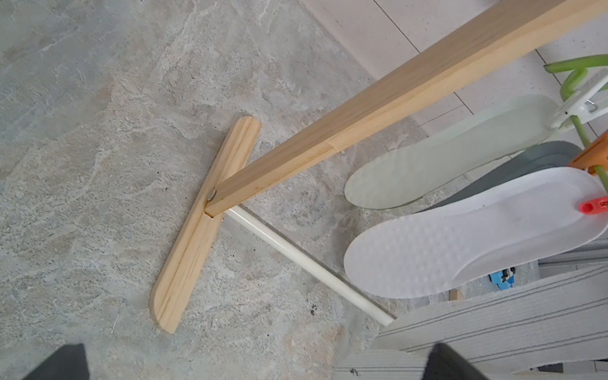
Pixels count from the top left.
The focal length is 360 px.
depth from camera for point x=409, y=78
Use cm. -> Point x=409, y=78 lies at roughly 18.6 cm from the camera.
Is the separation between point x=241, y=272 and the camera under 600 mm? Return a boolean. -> true
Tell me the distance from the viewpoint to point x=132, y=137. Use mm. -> Point x=132, y=137 is at a depth of 303 mm.
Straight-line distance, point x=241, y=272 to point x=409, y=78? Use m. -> The estimated distance from point x=409, y=78 to point x=241, y=272 is 0.239 m.
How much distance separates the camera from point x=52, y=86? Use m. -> The camera is separated from point x=52, y=86 by 0.264 m.
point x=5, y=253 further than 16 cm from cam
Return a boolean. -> true
